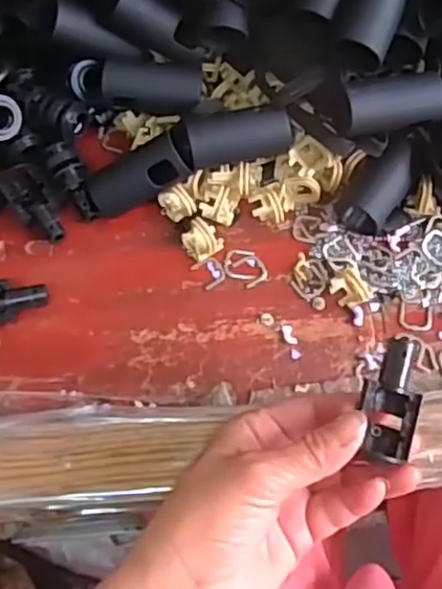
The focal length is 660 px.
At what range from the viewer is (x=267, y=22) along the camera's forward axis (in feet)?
1.27

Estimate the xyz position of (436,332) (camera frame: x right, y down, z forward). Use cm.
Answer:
(12.7, 2.2, 38.9)

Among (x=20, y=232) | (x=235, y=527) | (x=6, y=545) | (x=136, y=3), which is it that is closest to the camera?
(x=235, y=527)

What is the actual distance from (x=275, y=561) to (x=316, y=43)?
0.27m

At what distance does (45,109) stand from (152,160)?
0.272 feet

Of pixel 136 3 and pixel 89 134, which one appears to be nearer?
pixel 136 3

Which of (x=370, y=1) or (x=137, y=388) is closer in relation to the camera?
(x=370, y=1)

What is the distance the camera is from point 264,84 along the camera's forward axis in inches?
16.14

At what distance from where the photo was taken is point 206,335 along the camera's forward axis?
1.299ft

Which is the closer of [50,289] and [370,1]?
[370,1]

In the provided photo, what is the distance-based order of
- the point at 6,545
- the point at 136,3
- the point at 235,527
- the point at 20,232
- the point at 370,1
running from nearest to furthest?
1. the point at 235,527
2. the point at 370,1
3. the point at 136,3
4. the point at 20,232
5. the point at 6,545

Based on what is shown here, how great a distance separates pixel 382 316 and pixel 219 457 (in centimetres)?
15.1

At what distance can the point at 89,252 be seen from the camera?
41.8cm

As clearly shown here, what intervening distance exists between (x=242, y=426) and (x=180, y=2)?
0.25m

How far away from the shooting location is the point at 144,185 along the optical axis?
15.60 inches

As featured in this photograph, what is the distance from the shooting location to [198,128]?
380 millimetres

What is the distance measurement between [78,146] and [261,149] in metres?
0.13

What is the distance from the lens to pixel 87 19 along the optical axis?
0.39 metres

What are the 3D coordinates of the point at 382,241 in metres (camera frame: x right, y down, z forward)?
(0.101, -0.034, 0.408)

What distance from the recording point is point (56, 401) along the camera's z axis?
0.38m

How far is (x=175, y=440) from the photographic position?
14.16 inches

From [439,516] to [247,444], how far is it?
0.875ft

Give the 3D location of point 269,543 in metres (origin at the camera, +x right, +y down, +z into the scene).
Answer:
(0.021, 0.106, 0.293)
